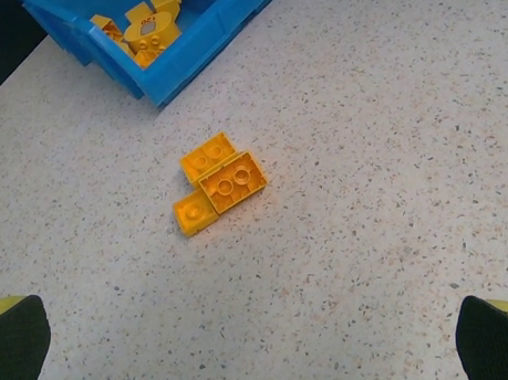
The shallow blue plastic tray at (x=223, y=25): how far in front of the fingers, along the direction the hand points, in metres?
0.396
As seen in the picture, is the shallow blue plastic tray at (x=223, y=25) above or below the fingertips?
Above
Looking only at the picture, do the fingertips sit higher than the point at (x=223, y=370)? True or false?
True
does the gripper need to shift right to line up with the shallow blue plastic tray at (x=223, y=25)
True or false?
False
